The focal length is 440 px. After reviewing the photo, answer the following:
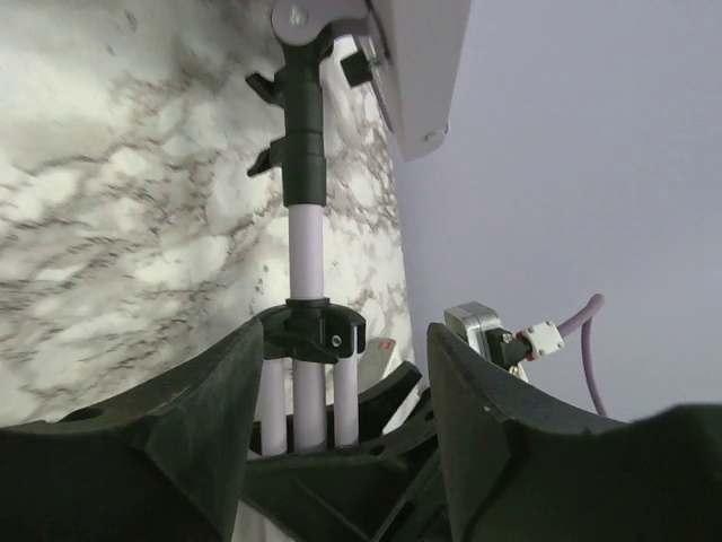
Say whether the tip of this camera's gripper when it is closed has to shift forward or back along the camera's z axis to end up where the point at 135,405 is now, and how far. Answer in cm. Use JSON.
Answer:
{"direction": "back", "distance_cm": 7.0}

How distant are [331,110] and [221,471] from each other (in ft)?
1.344

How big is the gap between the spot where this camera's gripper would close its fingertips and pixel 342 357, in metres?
0.085

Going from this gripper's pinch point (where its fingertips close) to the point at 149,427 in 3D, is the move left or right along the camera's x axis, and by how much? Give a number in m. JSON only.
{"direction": "left", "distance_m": 0.027}

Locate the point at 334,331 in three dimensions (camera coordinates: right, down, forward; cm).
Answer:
(-1.6, 2.9, 23.1)

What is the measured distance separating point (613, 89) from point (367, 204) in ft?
1.179

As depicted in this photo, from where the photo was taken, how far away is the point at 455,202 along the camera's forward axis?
66.3 cm

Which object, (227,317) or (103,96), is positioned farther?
(227,317)

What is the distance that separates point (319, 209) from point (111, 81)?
0.379 feet

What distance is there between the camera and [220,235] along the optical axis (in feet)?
0.907

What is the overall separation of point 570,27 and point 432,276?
38.4 cm

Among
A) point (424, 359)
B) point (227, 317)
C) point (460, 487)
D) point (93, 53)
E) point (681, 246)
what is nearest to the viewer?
point (460, 487)

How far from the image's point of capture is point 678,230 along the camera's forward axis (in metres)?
0.569

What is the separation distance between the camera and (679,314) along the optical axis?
0.582 metres

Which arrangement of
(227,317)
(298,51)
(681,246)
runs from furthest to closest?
1. (681,246)
2. (227,317)
3. (298,51)

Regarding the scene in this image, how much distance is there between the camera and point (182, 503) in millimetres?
82

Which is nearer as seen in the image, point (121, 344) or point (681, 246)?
point (121, 344)

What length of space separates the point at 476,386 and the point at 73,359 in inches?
6.73

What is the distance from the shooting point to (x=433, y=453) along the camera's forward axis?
22.2cm

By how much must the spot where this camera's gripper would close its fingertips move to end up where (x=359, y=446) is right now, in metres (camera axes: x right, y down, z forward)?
(0.004, 0.071, 0.085)

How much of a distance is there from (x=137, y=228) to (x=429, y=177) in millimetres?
514

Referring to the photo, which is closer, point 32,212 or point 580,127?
point 32,212

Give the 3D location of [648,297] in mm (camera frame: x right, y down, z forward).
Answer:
(384, 28, 594)

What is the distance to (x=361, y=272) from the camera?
50.4 centimetres

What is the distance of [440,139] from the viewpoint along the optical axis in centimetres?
36.9

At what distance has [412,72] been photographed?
0.247m

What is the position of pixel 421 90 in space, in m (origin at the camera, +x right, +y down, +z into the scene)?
(0.035, -0.114, 0.272)
